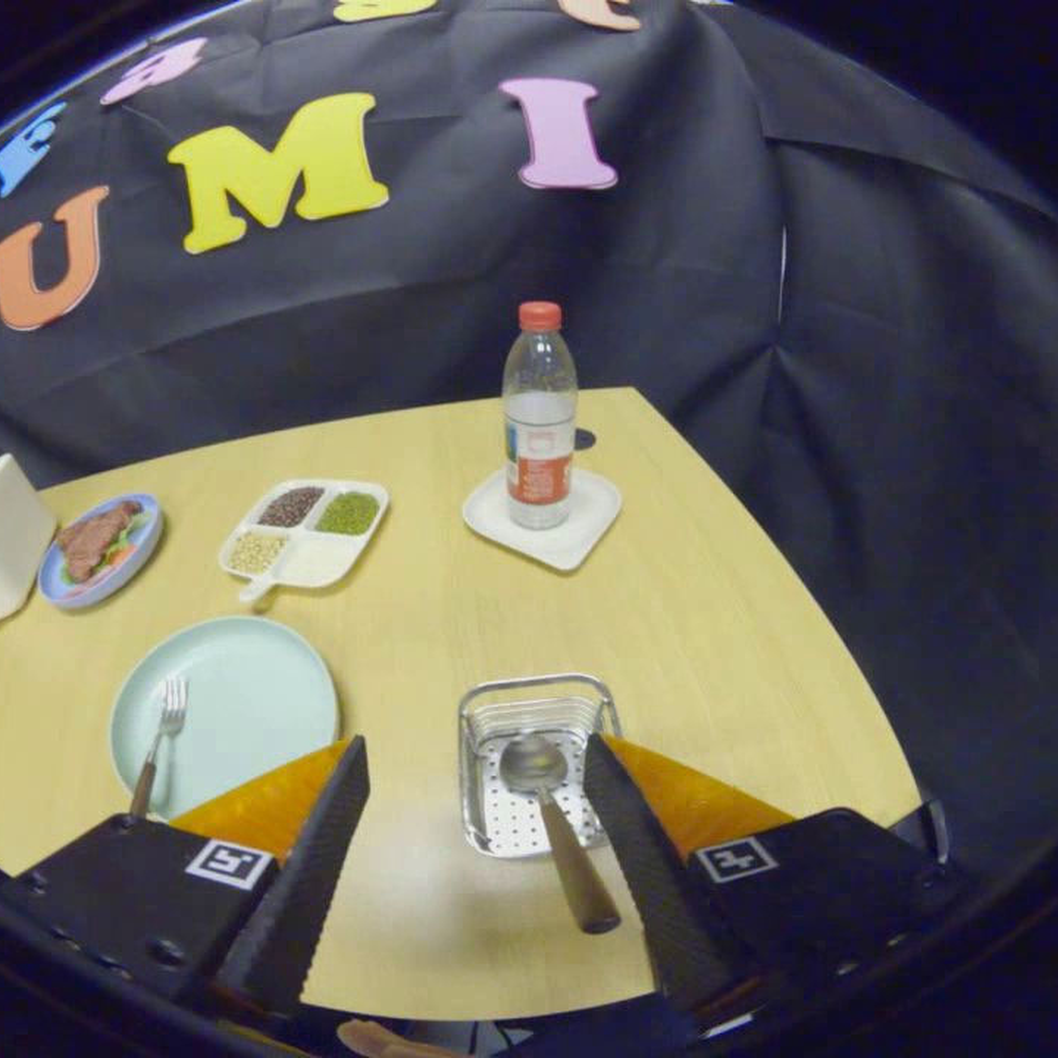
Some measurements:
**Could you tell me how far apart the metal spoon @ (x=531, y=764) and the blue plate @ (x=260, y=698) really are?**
20.3 cm

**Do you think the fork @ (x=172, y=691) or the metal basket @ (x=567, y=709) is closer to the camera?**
the metal basket

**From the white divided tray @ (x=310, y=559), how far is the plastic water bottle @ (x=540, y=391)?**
26.7 cm

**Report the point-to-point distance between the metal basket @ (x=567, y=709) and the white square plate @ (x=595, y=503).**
27.2 cm

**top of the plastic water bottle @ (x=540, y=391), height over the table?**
22.9 cm

